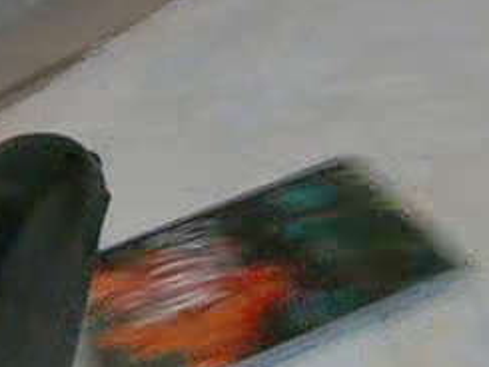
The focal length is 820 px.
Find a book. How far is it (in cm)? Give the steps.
Pixel: (200, 302)
Opposite edges: (93, 351), (406, 211)
Span in pixels = √((406 − 93)² + (351 − 211)²) = 343 px
True span ≈ 19.2 cm
Distance = focal length × true span ÷ span in pixels = 820 × 19.2 ÷ 343 = 45.9 cm
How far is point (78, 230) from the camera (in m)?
0.094
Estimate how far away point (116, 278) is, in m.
0.470
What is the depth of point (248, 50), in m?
0.781
